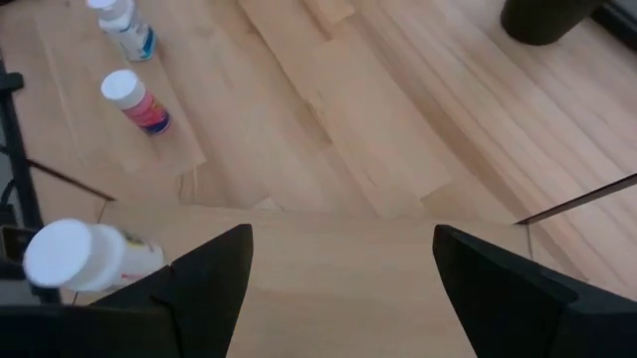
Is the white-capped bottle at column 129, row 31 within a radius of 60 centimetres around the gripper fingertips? yes
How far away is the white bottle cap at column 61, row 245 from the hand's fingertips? roughly 20.5 centimetres
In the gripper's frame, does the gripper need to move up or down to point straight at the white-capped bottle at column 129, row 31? up
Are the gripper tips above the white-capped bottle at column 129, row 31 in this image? no
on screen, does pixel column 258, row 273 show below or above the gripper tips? below
